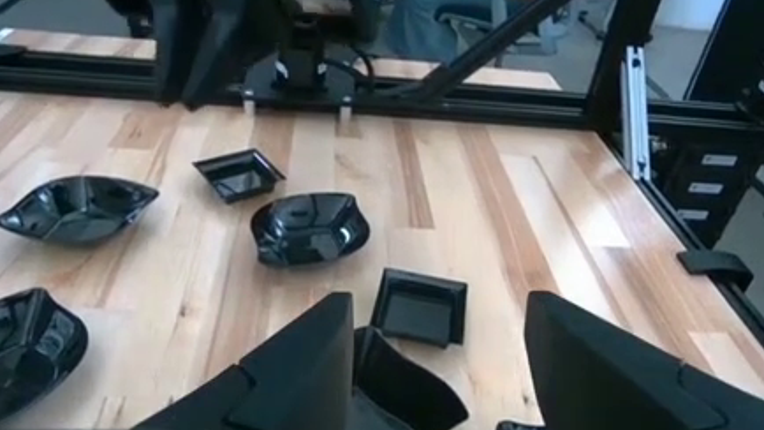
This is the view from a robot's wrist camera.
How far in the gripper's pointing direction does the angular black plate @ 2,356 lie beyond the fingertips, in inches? Roughly 6.6 in.
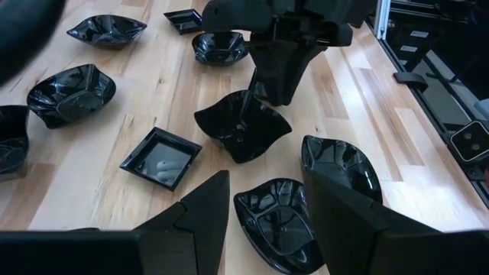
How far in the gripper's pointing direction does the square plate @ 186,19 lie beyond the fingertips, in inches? Roughly 15.7 in.
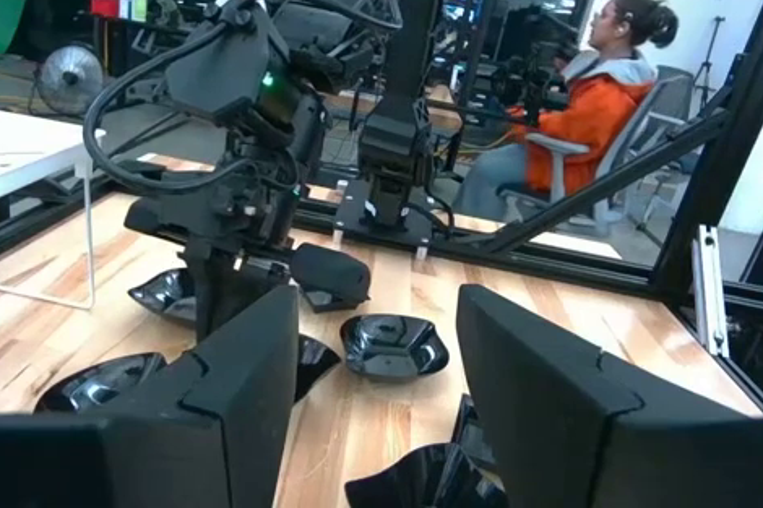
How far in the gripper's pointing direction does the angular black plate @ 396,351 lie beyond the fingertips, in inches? Roughly 10.3 in.
